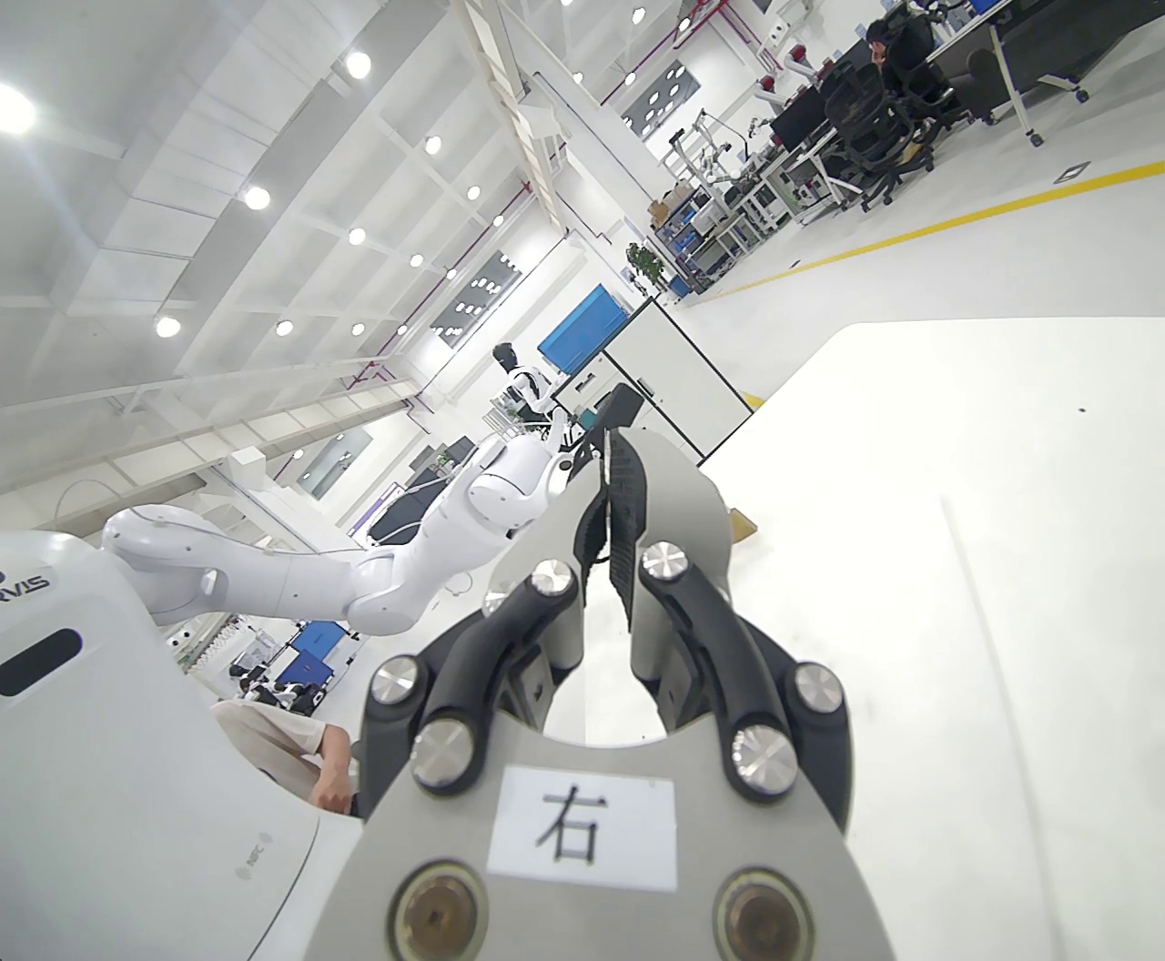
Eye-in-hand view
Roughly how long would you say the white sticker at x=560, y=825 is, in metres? 0.022 m
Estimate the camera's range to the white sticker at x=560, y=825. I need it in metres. 0.051 m
